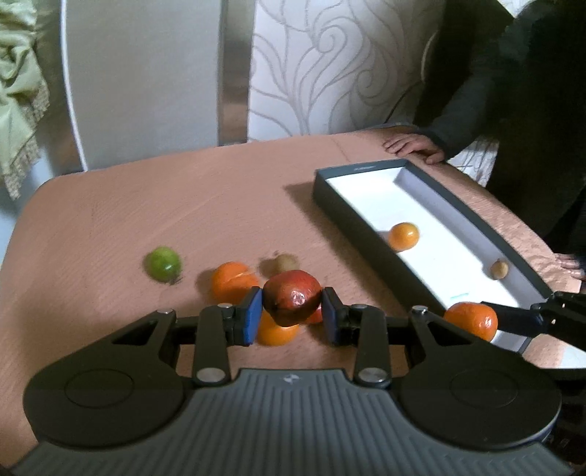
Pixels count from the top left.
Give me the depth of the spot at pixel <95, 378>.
4.7 cm.

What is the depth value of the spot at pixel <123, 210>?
Roughly 29.9 cm from the viewpoint.

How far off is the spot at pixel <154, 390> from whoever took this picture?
I'd estimate 5.0 cm.

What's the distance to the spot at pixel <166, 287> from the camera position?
About 22.7 cm from the camera.

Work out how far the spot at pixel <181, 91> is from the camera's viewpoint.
Depth: 41.1 cm.

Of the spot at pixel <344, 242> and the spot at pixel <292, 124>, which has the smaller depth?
The spot at pixel <344, 242> is the nearer one.

